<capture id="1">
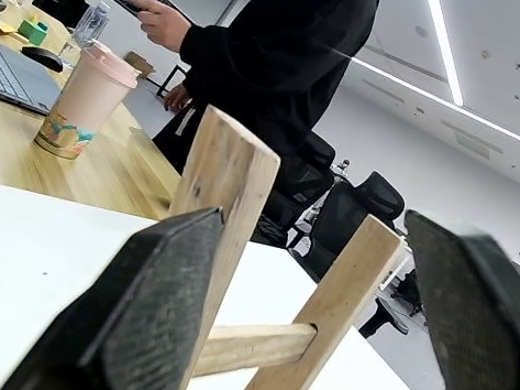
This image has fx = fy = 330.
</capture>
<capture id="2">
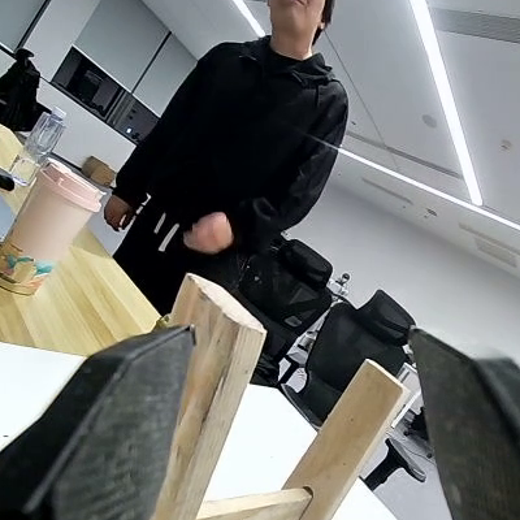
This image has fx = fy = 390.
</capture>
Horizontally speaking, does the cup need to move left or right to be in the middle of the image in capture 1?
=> right
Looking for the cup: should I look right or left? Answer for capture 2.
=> left
